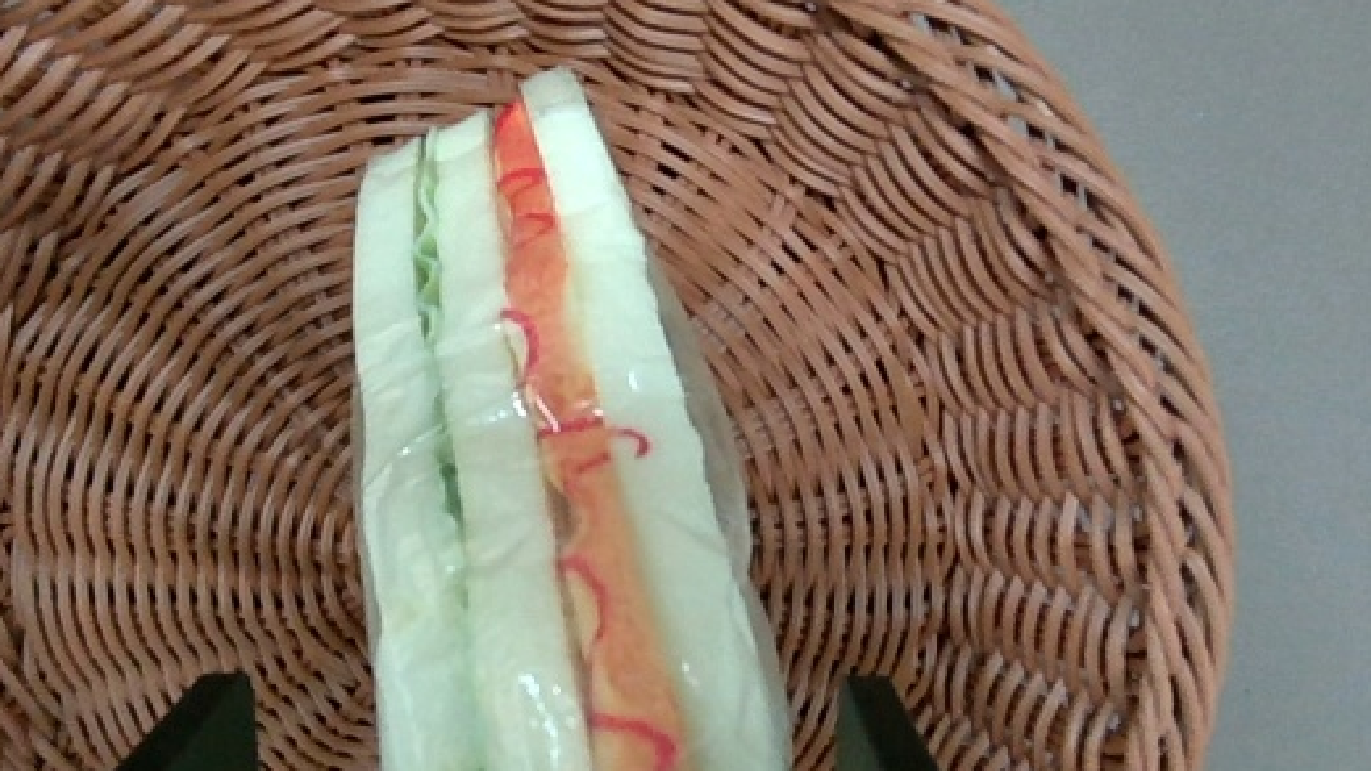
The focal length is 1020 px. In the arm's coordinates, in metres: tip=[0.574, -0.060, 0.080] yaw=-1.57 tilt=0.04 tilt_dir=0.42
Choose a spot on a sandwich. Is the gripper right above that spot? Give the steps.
Sandwich: pixel (559, 593)
Spot straight below the gripper: (555, 695)
Error right in the image ≈ 0.003 m
Error up in the image ≈ 0.027 m
Image right, in the arm's axes = (cos(yaw), sin(yaw)) = (cos(-1.57), sin(-1.57)) = (0.001, -1.000)
Image up, in the arm's axes = (-sin(yaw), cos(yaw)) = (1.000, 0.001)
Move = error right * image right + error up * image up = 0.003 * (0.001, -1.000) + 0.027 * (1.000, 0.001) = (0.027, -0.003) m
New position = tip + move = (0.574, -0.060) + (0.027, -0.003) = (0.601, -0.063) m
Length of the move = sqrt(0.027^2 + (-0.003)^2) = 0.027 m
Lined up (within 0.02 m)? 0.027 >= 0.02, so no
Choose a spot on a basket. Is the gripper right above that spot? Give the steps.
Basket: pixel (101, 327)
Spot straight below the gripper: (555, 695)
Error right in the image ≈ -0.105 m
Error up in the image ≈ 0.054 m
Image right, in the arm's axes = (cos(yaw), sin(yaw)) = (cos(-1.57), sin(-1.57)) = (0.001, -1.000)
Image up, in the arm's axes = (-sin(yaw), cos(yaw)) = (1.000, 0.001)
Move = error right * image right + error up * image up = -0.105 * (0.001, -1.000) + 0.054 * (1.000, 0.001) = (0.054, 0.105) m
New position = tip + move = (0.574, -0.060) + (0.054, 0.105) = (0.628, 0.045) m
Length of the move = sqrt(0.054^2 + 0.105^2) = 0.118 m
Lined up (within 0.02 m)? 0.118 >= 0.02, so no
